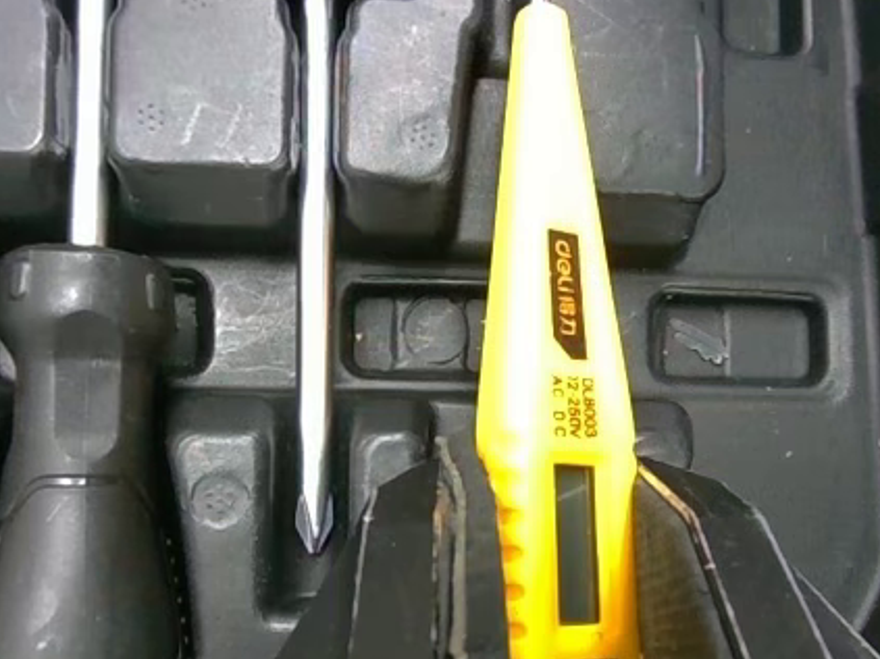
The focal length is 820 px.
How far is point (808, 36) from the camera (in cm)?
12.7
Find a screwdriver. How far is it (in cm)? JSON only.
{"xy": [69, 639], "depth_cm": 8.9}
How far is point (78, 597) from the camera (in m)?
0.09
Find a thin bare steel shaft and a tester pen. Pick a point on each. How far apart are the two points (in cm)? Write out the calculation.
Thin bare steel shaft: at (315, 267), depth ~ 10.6 cm
Tester pen: at (548, 267), depth ~ 9.6 cm
Offset across the image ~ 3.0 cm
Depth offset = 10.6 - 9.6 = 1.0 cm
Straight-line distance = sqrt(offset across the image**2 + depth offset**2) = sqrt(3.0**2 + 1.0**2) = 3.2 cm
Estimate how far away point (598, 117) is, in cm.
10.3
